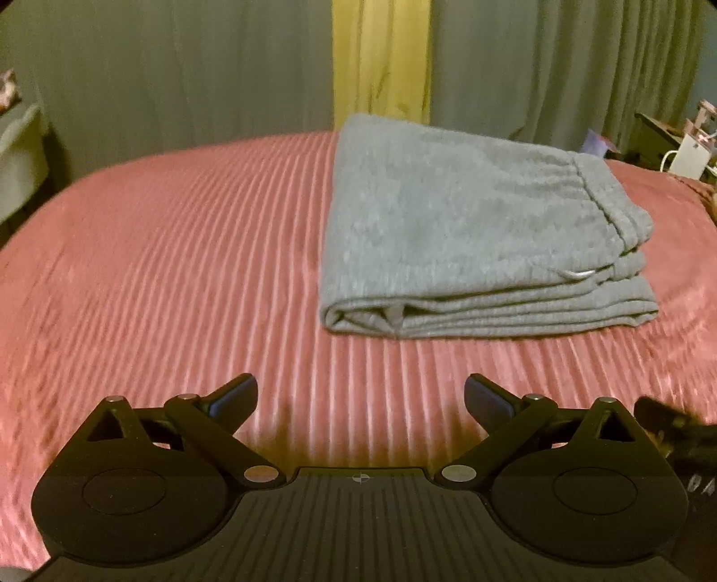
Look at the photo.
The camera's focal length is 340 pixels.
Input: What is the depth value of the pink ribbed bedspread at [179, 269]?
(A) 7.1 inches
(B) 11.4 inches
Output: (B)
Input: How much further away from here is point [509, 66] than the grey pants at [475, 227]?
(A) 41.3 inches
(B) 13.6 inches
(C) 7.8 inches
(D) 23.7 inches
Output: (D)
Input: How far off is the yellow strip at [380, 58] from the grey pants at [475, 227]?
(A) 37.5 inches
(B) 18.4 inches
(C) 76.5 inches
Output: (A)
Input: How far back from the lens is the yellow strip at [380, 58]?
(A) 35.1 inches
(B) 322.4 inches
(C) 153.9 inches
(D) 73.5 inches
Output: (A)
